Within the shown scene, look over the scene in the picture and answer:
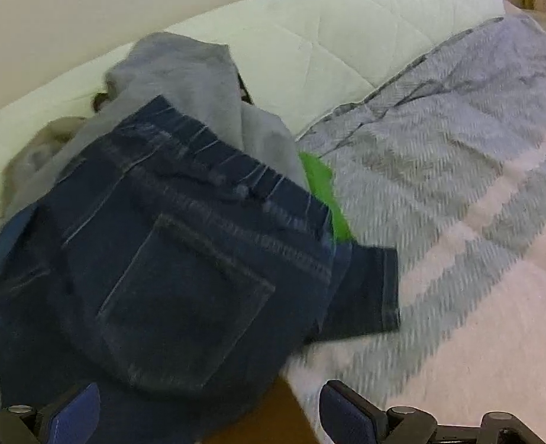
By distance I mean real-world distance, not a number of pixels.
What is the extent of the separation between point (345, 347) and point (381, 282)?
0.089 m

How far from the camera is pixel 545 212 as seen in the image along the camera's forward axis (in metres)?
0.497

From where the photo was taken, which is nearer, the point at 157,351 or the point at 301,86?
the point at 157,351

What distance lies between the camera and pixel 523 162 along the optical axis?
0.560 metres

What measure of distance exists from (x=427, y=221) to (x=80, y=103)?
471 millimetres

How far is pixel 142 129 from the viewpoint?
43.8 centimetres

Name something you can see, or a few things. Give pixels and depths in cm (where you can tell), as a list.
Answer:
- bed [536, 287]: 43.4 cm
- green cloth [320, 195]

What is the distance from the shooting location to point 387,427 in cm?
8.9

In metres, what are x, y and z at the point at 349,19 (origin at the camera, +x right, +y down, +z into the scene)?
(0.138, -0.348, 0.692)

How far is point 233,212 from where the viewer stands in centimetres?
40.2

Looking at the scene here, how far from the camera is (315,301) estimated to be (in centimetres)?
38.6

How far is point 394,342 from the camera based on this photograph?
1.409ft

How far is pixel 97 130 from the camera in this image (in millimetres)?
455

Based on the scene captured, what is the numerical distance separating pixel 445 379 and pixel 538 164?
0.363 m

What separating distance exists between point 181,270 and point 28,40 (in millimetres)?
409

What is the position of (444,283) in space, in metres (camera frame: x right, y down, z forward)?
(0.196, 0.064, 0.467)

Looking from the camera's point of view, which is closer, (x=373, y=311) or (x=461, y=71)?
(x=373, y=311)
